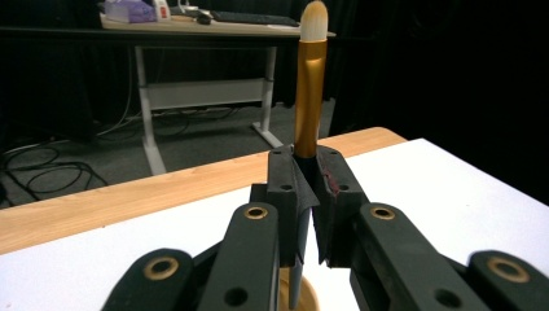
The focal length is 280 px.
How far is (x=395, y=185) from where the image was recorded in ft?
1.455

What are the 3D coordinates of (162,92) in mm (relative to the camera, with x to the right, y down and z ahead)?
(-617, -346, 1536)

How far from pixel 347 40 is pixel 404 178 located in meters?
1.010

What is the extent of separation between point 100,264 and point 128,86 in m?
1.579

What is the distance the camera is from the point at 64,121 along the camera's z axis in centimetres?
137.4

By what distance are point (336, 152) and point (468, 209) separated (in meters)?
0.408

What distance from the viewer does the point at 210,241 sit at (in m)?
0.311

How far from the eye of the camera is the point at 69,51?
121.0cm

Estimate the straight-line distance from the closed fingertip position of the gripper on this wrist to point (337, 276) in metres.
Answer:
0.224

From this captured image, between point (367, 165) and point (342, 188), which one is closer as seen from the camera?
point (342, 188)

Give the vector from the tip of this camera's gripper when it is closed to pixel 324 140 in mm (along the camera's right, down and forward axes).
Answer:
(92, -39, 467)

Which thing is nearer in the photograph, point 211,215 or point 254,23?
point 211,215

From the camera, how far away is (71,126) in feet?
4.536

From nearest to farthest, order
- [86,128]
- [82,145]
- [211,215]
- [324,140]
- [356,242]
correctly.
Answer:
[356,242], [211,215], [324,140], [86,128], [82,145]

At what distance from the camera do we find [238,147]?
184.3 cm

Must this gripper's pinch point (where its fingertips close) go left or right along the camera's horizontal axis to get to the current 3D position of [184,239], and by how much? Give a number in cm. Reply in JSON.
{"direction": "left", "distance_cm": 11.0}

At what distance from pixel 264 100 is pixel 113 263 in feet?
5.376

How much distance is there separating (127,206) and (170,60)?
4.367 feet

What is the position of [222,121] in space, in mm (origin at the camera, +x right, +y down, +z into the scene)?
(-402, -263, 2133)

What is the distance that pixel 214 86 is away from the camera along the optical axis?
1671 mm

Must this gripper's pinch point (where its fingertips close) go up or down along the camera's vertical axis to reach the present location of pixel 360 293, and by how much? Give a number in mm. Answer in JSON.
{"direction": "down", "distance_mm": 28}

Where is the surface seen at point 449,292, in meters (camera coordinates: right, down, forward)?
(0.030, 0.023, 0.047)

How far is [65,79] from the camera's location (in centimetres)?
127.2

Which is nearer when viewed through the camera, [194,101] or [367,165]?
[367,165]

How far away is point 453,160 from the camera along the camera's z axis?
21.07 inches

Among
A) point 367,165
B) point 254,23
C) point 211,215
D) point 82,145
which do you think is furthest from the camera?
point 82,145

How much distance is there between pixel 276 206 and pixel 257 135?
1942 mm
